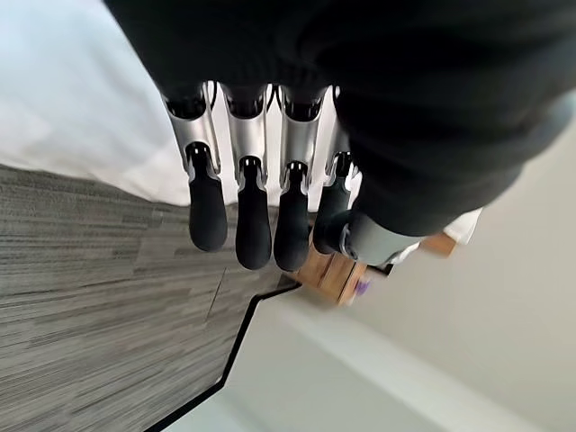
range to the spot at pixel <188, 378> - 132.2cm
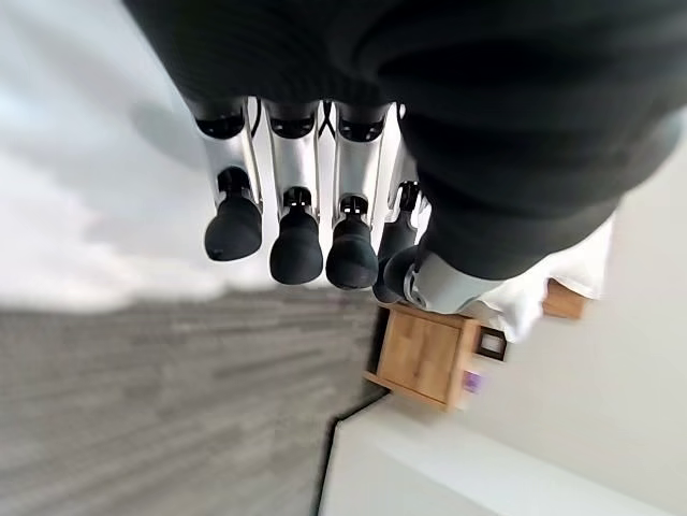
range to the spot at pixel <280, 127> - 13.1cm
